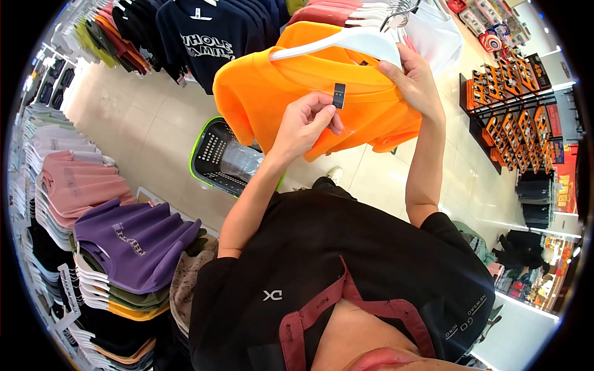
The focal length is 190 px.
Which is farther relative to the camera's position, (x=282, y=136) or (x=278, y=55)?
(x=282, y=136)

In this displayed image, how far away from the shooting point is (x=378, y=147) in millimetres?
525

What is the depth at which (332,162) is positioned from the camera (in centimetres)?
158.4

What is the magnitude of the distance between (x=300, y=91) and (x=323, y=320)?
0.315 m

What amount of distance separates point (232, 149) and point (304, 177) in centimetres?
61.9

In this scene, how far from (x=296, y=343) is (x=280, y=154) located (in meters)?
0.241

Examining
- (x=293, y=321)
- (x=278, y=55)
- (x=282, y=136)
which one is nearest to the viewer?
(x=293, y=321)

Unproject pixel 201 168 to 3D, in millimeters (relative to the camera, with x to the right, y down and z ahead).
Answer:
(-607, -87, 1053)

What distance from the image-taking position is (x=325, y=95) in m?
0.250

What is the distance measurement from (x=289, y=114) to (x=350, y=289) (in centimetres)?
24.2

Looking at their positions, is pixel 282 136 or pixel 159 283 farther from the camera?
pixel 159 283

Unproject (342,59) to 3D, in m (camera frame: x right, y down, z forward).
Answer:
(0.114, -0.342, 0.440)

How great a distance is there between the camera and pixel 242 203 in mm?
324

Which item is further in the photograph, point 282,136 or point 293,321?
point 282,136

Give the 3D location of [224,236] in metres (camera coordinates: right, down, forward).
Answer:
(-0.155, 0.108, 0.350)

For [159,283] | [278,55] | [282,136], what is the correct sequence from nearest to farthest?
[278,55] → [282,136] → [159,283]

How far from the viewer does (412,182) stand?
35.0 centimetres

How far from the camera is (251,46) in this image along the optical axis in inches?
19.05

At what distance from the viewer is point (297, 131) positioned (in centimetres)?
25.4

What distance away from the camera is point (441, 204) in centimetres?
217.2

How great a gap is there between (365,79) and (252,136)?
38.0 cm

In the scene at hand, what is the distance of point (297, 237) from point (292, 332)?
0.193m

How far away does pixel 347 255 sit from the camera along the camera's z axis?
0.255 metres
